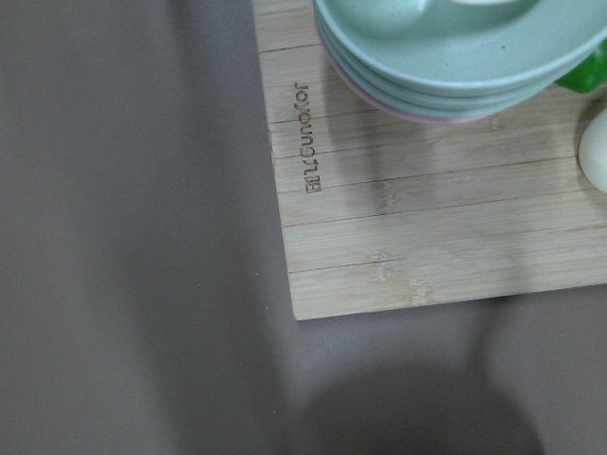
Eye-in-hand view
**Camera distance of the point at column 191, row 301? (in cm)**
Approx. 31.2 cm.

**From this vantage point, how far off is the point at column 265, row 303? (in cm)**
Approx. 31.1 cm.

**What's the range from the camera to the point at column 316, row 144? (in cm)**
Approx. 28.4 cm.

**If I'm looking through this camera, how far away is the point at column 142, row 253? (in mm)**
Approx. 309 mm.

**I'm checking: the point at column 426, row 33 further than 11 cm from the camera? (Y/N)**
Y.

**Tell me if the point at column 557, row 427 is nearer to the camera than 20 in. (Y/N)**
Y.

